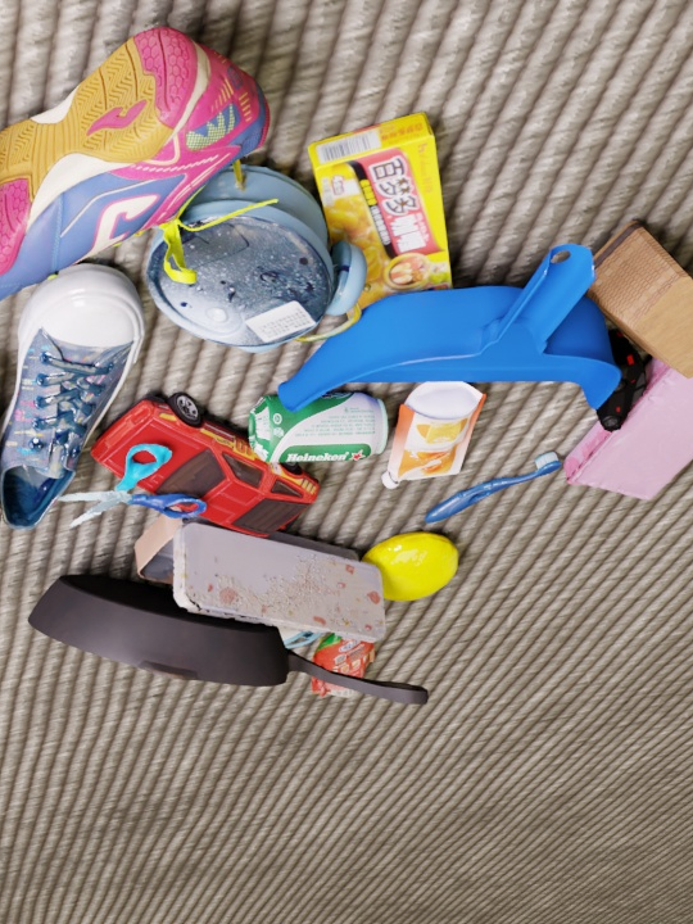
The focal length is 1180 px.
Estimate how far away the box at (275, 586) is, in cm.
104.0
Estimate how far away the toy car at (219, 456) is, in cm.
93.9
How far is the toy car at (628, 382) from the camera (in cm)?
92.4
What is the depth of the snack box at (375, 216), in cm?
77.6
